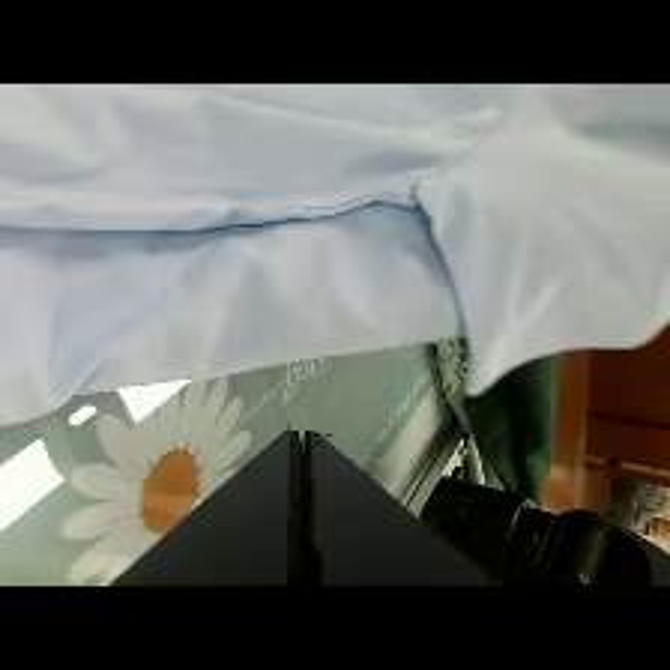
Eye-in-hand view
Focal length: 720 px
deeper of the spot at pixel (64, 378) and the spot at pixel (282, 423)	the spot at pixel (282, 423)
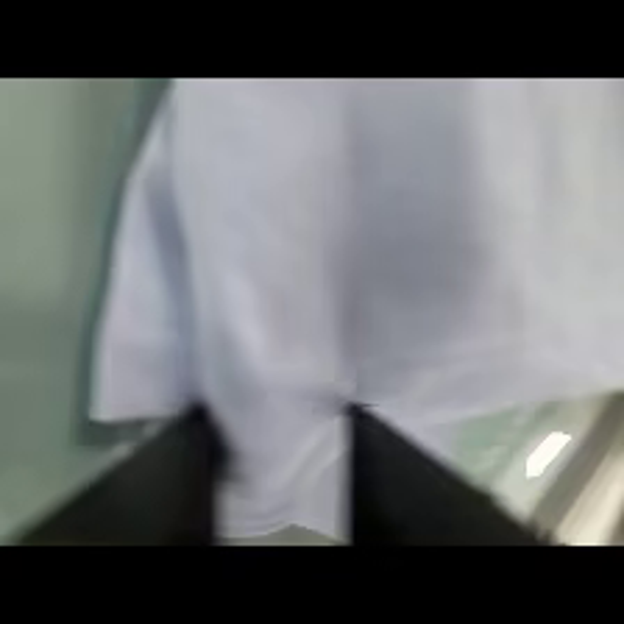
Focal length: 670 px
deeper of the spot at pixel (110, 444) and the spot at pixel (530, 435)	the spot at pixel (530, 435)
